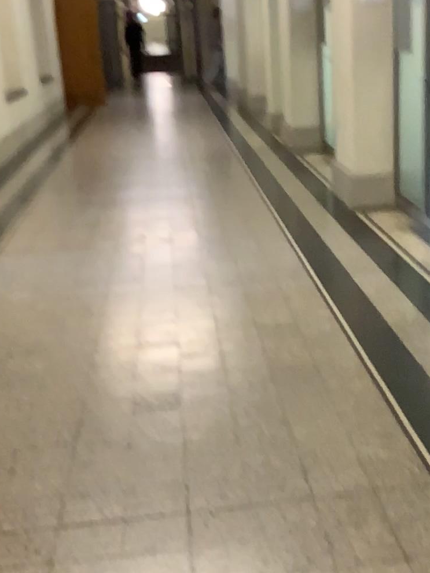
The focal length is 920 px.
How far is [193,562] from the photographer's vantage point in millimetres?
2597

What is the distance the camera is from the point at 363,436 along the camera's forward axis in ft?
10.8

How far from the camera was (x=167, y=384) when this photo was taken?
3.93 metres

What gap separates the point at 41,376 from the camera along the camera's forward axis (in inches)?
163

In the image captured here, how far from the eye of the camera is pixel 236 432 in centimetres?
342

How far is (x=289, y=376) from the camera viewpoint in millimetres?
3921

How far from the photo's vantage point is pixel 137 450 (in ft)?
11.0
